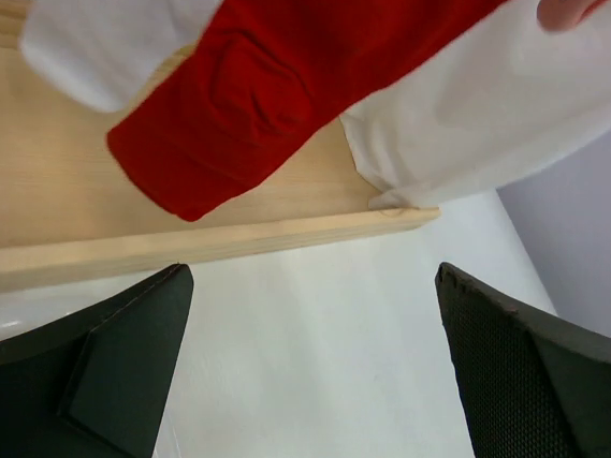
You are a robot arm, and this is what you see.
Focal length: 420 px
Q: Point 569,311 nearer to the lens than point 275,354?
[A] Yes
[B] No
A: B
Q: Hey, which is nearer the camera, point 473,256 or point 271,254?
[A] point 271,254
[B] point 473,256
A: A
Q: Measure how far point 473,256 and point 569,311 are from each other.
[A] 5.3 inches
[B] 11.1 inches
A: B
Q: what is distance of point 4,132 to the camera
[A] 2.3 inches
[B] 7.4 inches
[C] 4.2 inches
[D] 13.3 inches
A: D
Q: What's the as-the-crow-flies distance from point 271,254 to point 275,354?
[A] 0.5 inches
[B] 4.1 inches
[C] 2.0 inches
[D] 1.0 inches
A: B
Q: what's the real distance point 4,132 to point 82,221
[A] 2.6 inches
[B] 1.7 inches
[C] 3.7 inches
A: C
